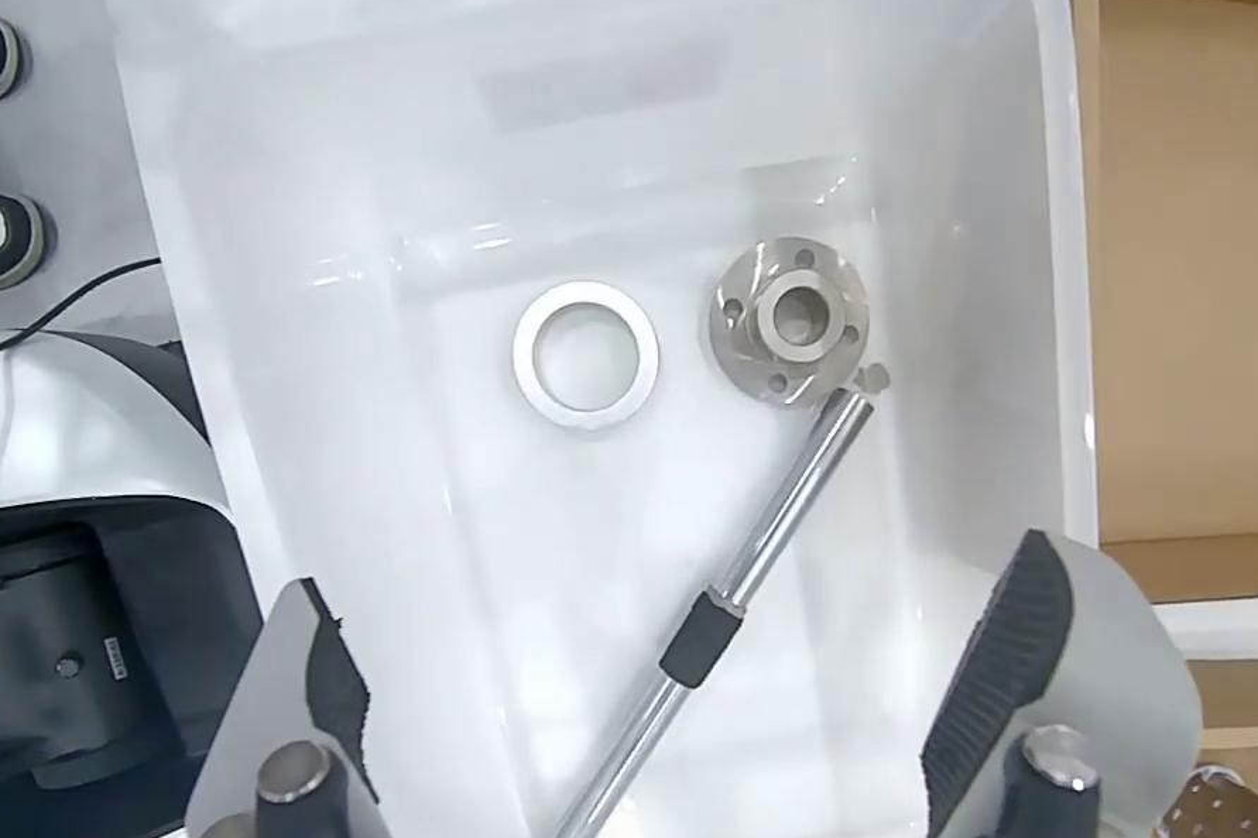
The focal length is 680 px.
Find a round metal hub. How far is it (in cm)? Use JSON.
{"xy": [789, 312], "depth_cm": 23.6}
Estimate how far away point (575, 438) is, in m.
0.25
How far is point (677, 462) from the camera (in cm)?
25.9
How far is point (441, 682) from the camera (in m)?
0.27
